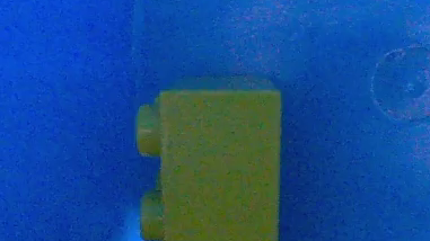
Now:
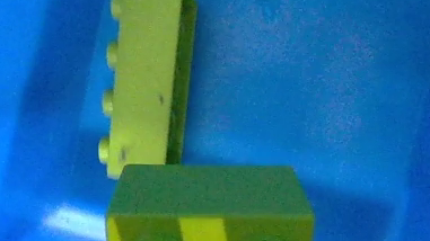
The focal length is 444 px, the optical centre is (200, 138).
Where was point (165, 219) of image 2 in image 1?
moved
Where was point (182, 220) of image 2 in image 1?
moved
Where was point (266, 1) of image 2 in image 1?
[411, 71]
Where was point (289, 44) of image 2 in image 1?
out of view
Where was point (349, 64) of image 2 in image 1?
out of view
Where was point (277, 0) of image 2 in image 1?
out of view
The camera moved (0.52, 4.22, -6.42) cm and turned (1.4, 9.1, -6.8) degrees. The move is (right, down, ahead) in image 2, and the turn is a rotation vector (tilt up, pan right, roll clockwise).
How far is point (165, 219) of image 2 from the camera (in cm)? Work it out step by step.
In image 1: it moved, so can't triangulate
Depth by eye ≈ 6.6 cm
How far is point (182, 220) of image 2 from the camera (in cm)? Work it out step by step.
In image 1: it moved, so can't triangulate
Depth by eye ≈ 6.6 cm
